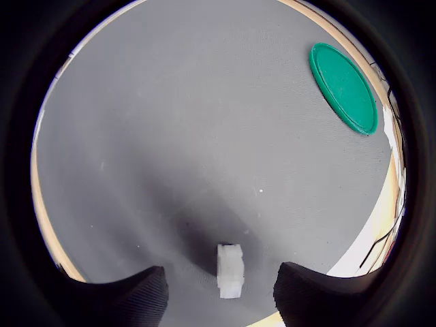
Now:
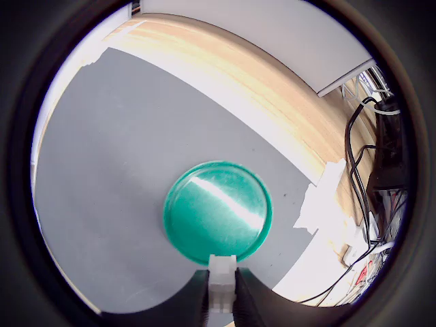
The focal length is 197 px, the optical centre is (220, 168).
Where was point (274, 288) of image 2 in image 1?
[378, 200]
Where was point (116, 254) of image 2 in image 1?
[223, 84]
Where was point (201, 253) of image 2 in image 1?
[345, 109]
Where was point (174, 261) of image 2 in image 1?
[319, 111]
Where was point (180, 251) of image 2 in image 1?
[329, 97]
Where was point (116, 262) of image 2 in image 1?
[215, 100]
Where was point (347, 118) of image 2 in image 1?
[387, 91]
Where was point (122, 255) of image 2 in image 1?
[237, 87]
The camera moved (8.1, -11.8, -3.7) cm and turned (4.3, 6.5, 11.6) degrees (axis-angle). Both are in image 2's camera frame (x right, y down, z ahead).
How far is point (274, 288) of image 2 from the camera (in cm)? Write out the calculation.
Match in image 1: (378, 200)
Lens distortion: too large to triangulate
Depth ≈ 15.1 cm
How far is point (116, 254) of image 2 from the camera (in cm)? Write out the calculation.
Match in image 1: (223, 84)
Lens distortion: too large to triangulate
Depth ≈ 13.4 cm
